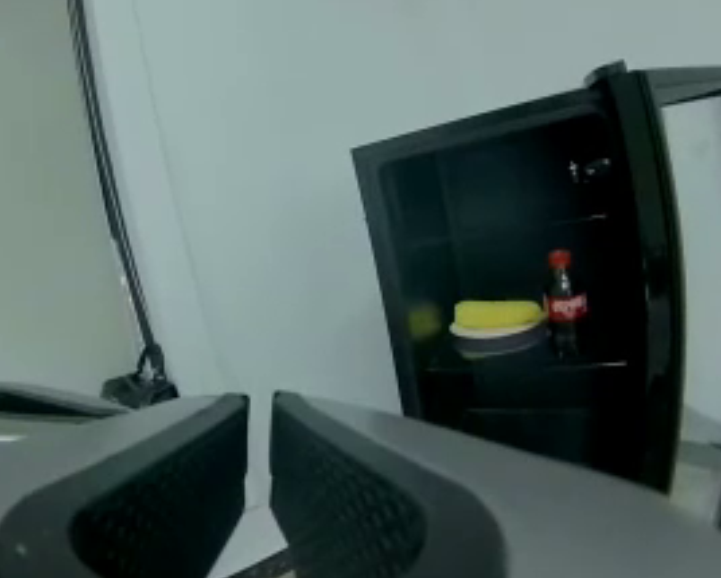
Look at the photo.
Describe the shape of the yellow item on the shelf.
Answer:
It is elongated with rounded ends.
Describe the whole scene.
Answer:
Two dark gripper fingers with textured inner pads reach in from the bottom of the view, facing a pale wall. To the right, a black cabinet or small fridge stands open, with a red-capped bottle beside a yellow item on a pale dish. Dark cables run down the wall on the left, and the view is tilted.
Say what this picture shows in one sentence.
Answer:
A gripper is in front of an open black cabinet or small fridge that holds a cola bottle and a yellow item on a plate or in a bowl.
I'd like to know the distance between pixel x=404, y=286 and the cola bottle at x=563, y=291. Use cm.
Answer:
approx. 24.1cm
